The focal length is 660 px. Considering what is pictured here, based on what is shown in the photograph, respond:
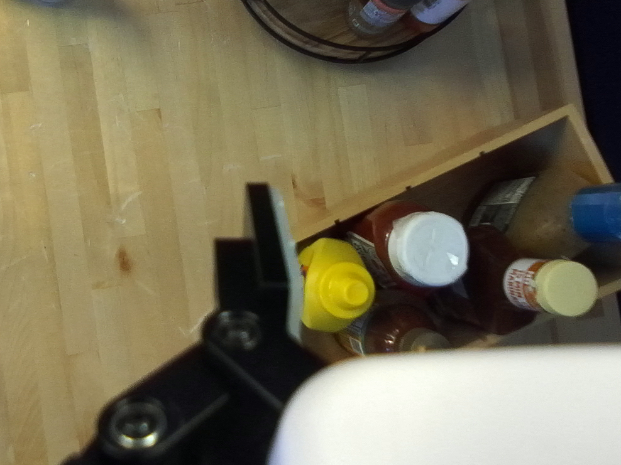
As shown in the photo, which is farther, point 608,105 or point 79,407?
point 608,105

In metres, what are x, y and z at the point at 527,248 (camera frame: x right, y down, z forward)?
(0.158, 0.011, 0.528)

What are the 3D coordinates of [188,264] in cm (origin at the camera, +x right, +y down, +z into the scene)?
(-11.0, 2.9, 59.2)

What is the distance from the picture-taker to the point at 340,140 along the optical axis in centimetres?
62.9

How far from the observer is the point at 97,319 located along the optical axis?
57.1 centimetres

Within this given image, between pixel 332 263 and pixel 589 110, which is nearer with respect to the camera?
pixel 332 263

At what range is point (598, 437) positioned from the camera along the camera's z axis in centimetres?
8.4

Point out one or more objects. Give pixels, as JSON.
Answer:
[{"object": "wooden box", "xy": [442, 174]}]

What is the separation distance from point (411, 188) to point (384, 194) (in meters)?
0.054

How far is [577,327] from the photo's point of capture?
69.0 cm

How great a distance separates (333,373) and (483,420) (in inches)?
0.79

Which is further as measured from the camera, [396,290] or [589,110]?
[589,110]

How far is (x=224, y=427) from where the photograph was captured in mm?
113

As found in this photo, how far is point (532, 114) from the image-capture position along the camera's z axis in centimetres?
67.8

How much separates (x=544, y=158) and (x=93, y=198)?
38.6 centimetres

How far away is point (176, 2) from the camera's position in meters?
0.591

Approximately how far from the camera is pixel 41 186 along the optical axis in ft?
1.833

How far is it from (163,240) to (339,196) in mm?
170
